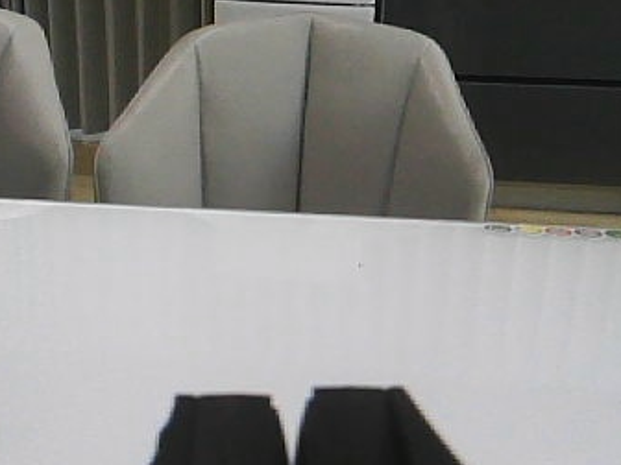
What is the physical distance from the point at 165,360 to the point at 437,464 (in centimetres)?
51.8

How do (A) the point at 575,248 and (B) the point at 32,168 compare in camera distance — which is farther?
(B) the point at 32,168

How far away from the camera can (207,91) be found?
117.2 centimetres

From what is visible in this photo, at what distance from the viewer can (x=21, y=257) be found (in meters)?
0.765

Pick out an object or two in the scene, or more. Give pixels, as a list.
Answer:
- dark counter [573,47]

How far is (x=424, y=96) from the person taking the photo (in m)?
1.119

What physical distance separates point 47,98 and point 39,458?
0.725 meters

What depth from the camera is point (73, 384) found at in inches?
22.10

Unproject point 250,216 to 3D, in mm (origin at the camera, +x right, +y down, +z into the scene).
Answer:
(-59, -16, 895)

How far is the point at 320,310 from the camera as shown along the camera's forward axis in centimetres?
68.7

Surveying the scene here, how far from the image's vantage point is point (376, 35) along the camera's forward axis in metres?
1.196

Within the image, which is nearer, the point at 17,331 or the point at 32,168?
the point at 17,331

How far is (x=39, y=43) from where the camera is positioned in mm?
1186

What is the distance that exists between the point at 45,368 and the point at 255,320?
0.158 meters

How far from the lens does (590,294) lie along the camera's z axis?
743mm

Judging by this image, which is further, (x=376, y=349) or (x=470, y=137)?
(x=470, y=137)

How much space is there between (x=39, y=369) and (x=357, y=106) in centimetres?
67.8

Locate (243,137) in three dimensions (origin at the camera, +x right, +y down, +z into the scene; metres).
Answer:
(-0.088, -0.124, 1.182)
